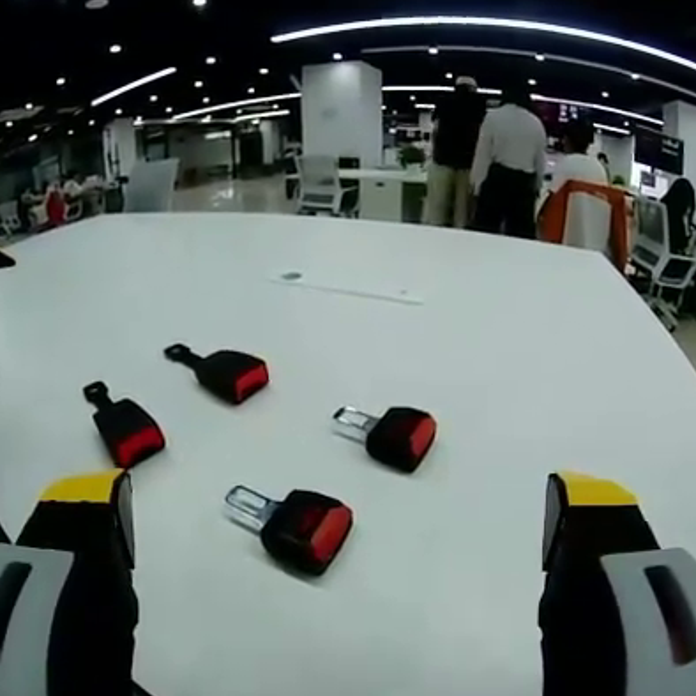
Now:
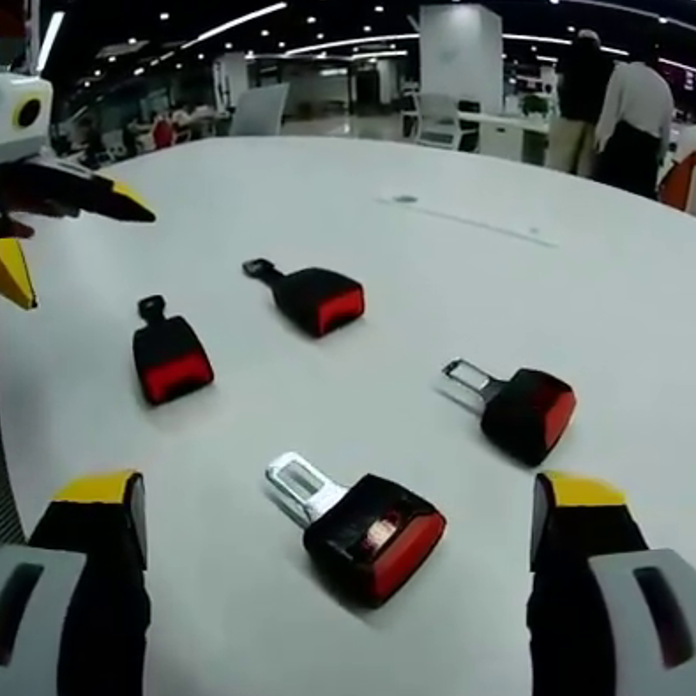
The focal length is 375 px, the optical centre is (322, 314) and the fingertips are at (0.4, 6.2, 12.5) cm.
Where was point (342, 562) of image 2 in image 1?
[291, 545]
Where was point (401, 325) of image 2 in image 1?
[299, 388]
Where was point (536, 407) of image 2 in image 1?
[403, 431]
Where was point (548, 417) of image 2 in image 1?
[413, 437]
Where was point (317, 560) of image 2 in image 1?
[271, 550]
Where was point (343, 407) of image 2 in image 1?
[265, 451]
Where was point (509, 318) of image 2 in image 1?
[383, 370]
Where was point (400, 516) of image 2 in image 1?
[322, 511]
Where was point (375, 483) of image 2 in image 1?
[300, 494]
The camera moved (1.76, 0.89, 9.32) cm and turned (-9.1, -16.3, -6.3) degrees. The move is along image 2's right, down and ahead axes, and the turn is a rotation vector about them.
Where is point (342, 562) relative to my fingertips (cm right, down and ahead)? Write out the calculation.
Same point in image 1: (291, 545)
Lens distortion: significant, but it mostly cancels in the depth
Without the rotation = (291, 545) rotated by (9.1, 16.3, 6.3) degrees = (376, 472)
Parallax in y = 472 − 562 = -90 px
Pixels from centre = 472 − 314 = 158 px
Depth = (focal length × move down − pixels from centre × move ahead) / parallax = (375 × 0.89 − 158 × 9.32) / (-90) = (333.75 − 1472.56) / (-90) = -1138.81 / (-90) = 12.7 cm
Right of the camera ≈ 0.8 cm
Down from the camera ≈ 10.0 cm
Offset = (right, down, depth) − fingertips = (0.8, 10.0, 12.7) − (0.4, 6.2, 12.5) = (0.4, 3.8, 0.2) cm
Would the fingertips close on that exact spot? no
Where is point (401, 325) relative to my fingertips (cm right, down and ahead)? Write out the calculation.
Same point in image 1: (299, 388)
Lens distortion: small
Without the rotation = (299, 388) rotated by (9.1, 16.3, 6.3) degrees = (402, 331)
Parallax in y = 331 − 325 = 6 px, too small to triangulate
Estimated depth ≈ 31.0 cm
Right of the camera = (x − centre x) × depth / focal length = (401 − 322) × 31.0 / 375 = 6.5 cm
Down from the camera = (y − centre y) × depth / focal length = (325 − 314) × 31.0 / 375 = 0.9 cm
Offset = (right, down, depth) − fingertips = (6.5, 0.9, 31.0) − (0.4, 6.2, 12.5) = (6.1, -5.3, 18.5) cm
Would the fingertips close on that exact spot? no
